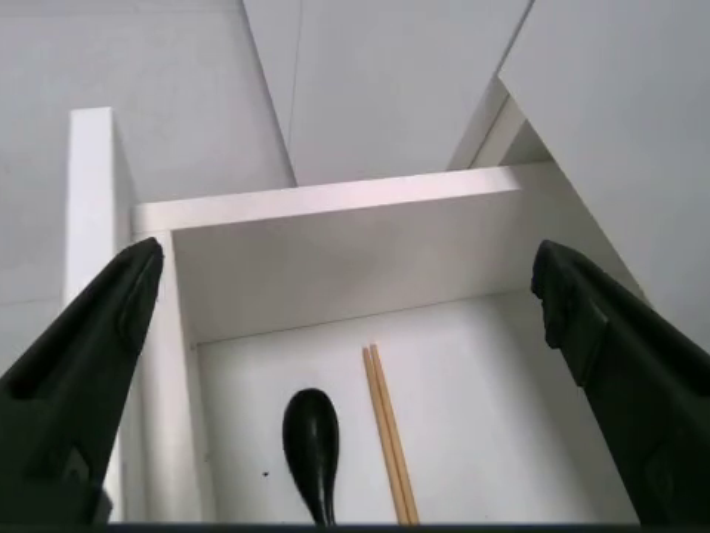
Point [83, 202] nearer to the lens than point [298, 117]?
A. Yes B. No
-> A
Point [204, 169] — depth?
A. 520 mm B. 846 mm
-> B
what is distance between point [83, 202] and point [144, 132]
A. 191 mm B. 391 mm C. 799 mm D. 93 mm
-> C
In this picture, how far from the camera is point [410, 64]?
A. 950 mm B. 359 mm C. 220 mm D. 584 mm
-> B
How far is point [111, 184] from where the picture was taken?
A. 183 mm B. 107 mm C. 62 mm
-> A
